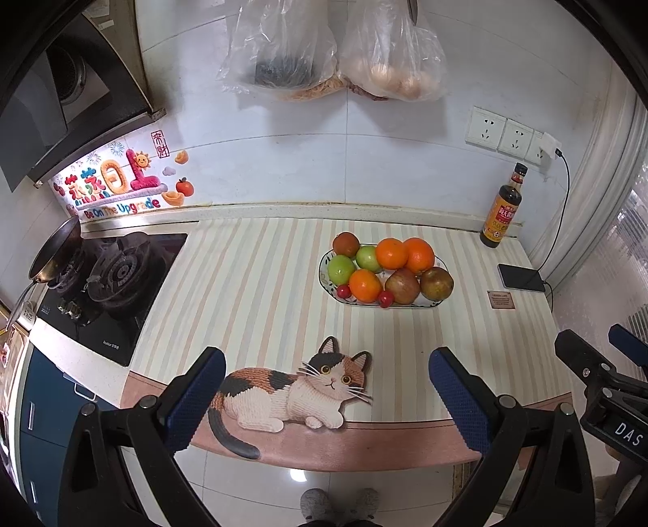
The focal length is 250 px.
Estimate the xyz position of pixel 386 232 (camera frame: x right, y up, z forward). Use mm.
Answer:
(153, 108, 612)

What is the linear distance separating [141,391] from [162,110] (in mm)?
598

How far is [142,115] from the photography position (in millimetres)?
324

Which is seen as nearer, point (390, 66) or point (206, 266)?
point (390, 66)

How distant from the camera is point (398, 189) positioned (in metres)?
0.567

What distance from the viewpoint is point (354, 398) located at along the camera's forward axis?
1.221 feet

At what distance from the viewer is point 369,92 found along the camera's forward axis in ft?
1.088

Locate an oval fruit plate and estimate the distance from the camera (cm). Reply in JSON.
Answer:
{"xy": [324, 266], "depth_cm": 51.6}

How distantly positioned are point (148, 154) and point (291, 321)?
1.943ft

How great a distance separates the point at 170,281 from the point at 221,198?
0.865 ft

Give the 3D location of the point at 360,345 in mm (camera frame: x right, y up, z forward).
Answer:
(62, -125, 431)

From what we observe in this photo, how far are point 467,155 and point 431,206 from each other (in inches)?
6.86

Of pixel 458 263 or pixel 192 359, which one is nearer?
pixel 192 359

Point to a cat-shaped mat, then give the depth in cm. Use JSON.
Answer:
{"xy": [284, 393], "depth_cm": 37.9}

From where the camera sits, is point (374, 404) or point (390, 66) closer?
point (390, 66)

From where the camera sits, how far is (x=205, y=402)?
84mm

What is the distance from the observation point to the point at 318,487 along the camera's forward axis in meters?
0.801

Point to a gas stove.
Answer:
[109,276]

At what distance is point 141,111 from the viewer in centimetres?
32.3

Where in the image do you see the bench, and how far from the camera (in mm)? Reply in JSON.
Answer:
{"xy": [284, 260], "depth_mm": 561}

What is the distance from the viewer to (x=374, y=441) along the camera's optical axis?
0.324 meters
